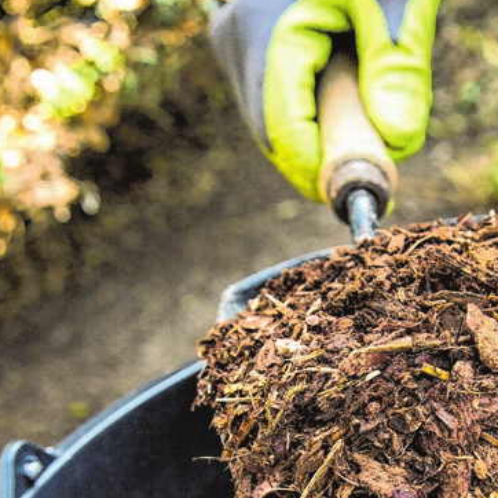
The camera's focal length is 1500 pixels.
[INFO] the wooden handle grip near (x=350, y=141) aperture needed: 2.5 cm.
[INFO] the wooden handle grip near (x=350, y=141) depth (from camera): 63.8 cm.
